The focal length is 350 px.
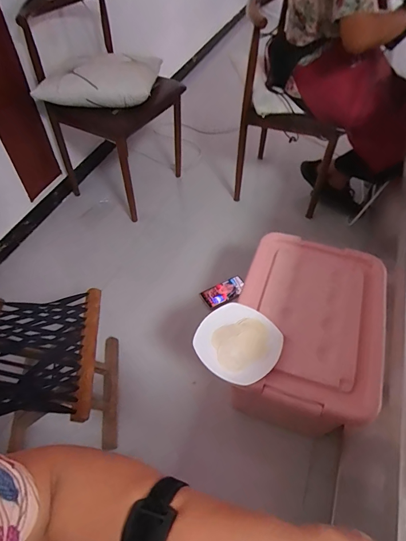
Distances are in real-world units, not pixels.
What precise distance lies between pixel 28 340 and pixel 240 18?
246.5 cm

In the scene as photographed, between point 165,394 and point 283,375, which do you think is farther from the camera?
point 165,394

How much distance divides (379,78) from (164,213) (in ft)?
3.086

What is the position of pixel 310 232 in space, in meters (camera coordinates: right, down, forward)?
(0.473, -0.166, 1.537)

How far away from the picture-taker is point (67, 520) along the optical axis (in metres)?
0.280

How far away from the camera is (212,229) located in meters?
1.617

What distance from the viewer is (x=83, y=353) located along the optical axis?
78.3 cm

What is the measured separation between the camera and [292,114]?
107.9 cm

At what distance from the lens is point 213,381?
3.382 ft

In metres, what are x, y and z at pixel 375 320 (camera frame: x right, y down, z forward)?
(0.399, 0.117, 0.812)

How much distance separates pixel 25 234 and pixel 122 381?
0.825 metres

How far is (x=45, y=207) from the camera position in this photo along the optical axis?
5.107ft

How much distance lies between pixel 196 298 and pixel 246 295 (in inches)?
14.63

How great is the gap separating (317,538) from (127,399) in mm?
854

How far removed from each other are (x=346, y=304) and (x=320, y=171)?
0.601 metres

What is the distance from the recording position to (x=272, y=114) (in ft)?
3.523

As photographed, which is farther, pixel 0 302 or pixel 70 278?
pixel 70 278

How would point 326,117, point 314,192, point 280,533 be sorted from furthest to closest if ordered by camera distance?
point 314,192 → point 326,117 → point 280,533

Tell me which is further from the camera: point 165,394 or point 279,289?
point 165,394

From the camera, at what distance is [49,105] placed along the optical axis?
49.06 inches

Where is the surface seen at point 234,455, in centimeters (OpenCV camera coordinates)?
(8.6, 50.8, 95.4)

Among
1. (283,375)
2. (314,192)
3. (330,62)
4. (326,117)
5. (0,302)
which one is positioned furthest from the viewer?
(314,192)

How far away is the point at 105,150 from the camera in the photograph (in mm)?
1666
